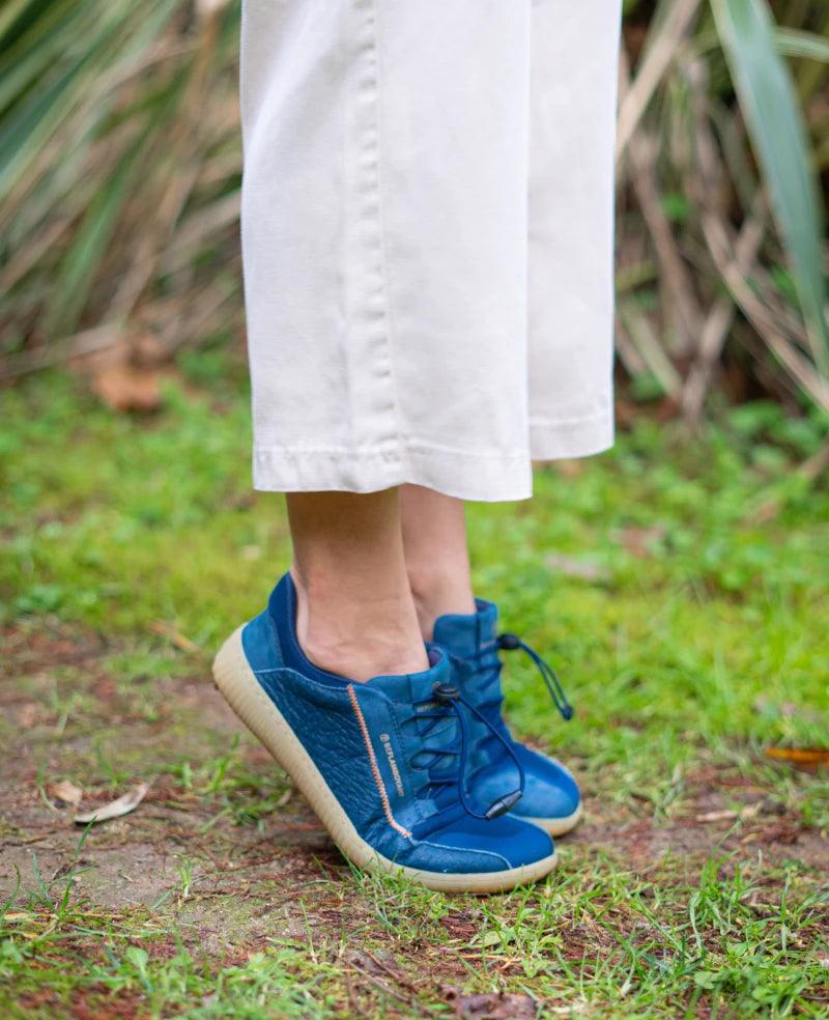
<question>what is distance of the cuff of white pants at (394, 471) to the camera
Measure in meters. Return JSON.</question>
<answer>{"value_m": 0.983}</answer>
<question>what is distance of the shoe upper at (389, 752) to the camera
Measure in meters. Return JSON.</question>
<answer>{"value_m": 1.044}</answer>
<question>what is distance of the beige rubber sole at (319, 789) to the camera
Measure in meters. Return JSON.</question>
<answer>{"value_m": 1.061}</answer>
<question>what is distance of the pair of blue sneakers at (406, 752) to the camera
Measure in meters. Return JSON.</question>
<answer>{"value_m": 1.047}</answer>
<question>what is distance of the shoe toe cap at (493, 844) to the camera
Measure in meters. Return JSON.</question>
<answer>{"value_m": 1.048}</answer>
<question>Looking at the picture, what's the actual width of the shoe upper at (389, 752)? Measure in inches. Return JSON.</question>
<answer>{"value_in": 4.2}</answer>
